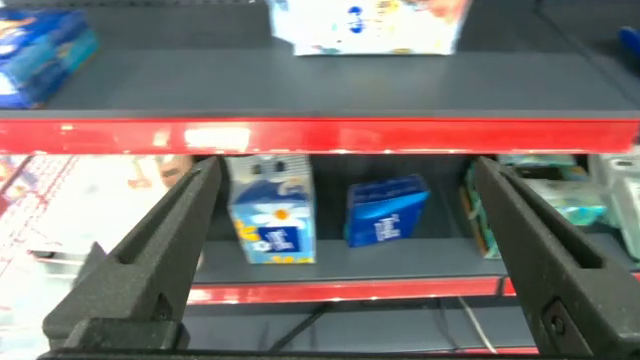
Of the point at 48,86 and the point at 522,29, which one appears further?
the point at 522,29

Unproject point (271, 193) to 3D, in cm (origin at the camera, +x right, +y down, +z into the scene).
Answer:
(-8.2, 2.3, 55.8)

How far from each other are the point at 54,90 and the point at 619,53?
28.45 inches

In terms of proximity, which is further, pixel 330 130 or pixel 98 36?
pixel 98 36

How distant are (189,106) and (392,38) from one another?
259 millimetres

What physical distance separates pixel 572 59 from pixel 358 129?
0.323 m

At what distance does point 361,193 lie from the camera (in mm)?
623

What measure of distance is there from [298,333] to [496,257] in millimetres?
585

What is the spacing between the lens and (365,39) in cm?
41.8

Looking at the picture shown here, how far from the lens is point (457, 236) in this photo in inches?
29.07

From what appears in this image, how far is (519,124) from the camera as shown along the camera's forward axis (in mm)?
355

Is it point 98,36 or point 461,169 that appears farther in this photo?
point 461,169

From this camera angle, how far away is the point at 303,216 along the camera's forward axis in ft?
1.869

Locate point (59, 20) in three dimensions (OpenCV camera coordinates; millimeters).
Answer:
(-313, -192, 399)

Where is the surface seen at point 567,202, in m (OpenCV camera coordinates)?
(0.411, 0.038, 0.554)

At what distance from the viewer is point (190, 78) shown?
15.98 inches

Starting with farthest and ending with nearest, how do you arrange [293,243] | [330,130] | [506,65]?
[293,243] → [506,65] → [330,130]

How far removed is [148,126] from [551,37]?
558 mm

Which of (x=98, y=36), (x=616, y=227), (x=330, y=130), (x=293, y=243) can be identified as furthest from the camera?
(x=616, y=227)

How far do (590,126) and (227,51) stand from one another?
0.444 m

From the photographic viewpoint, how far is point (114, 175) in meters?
0.567

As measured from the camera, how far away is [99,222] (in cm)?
57.4

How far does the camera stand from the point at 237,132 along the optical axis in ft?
1.166
